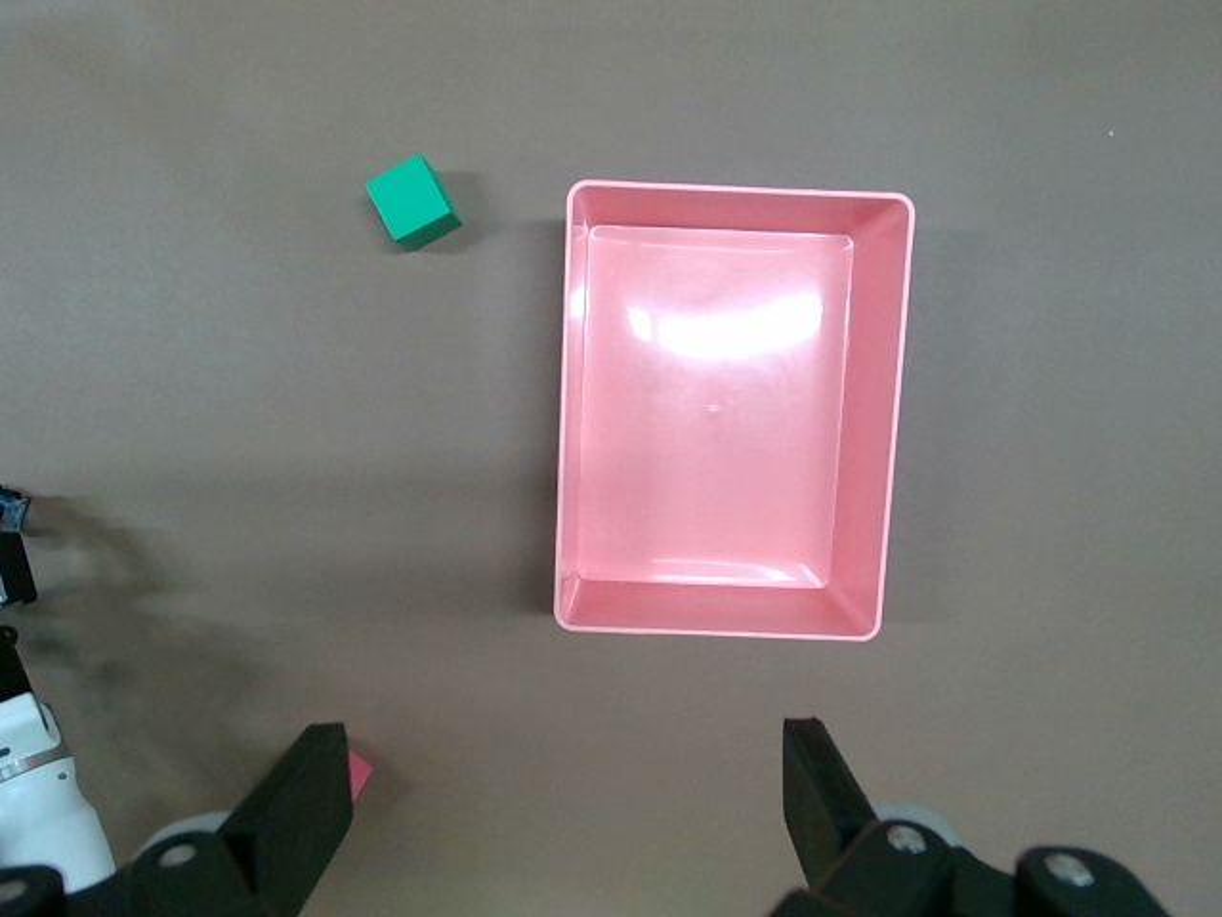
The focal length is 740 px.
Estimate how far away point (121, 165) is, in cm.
60.1
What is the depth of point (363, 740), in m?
0.663
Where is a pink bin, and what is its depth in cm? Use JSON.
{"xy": [726, 411], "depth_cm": 62.1}
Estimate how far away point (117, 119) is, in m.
0.596
